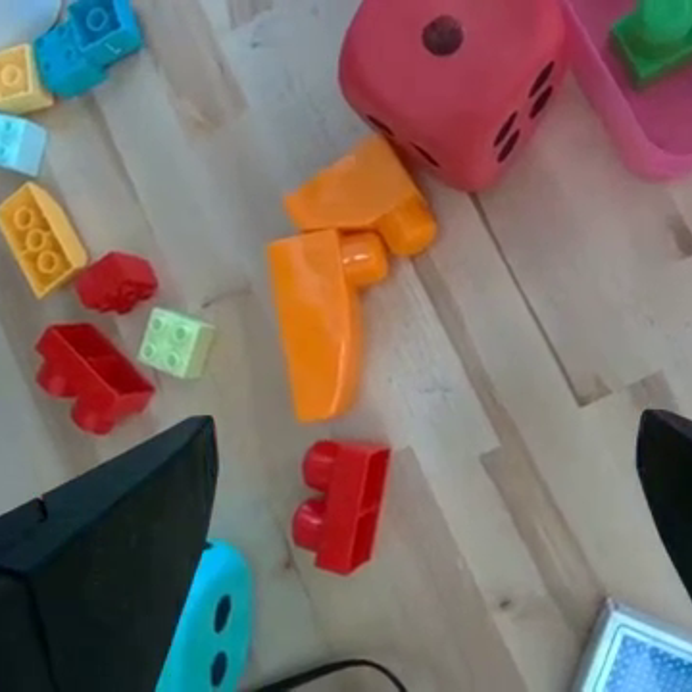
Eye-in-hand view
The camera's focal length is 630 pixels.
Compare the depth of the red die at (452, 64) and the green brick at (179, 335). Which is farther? The green brick
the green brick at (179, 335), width Approx. 37 mm
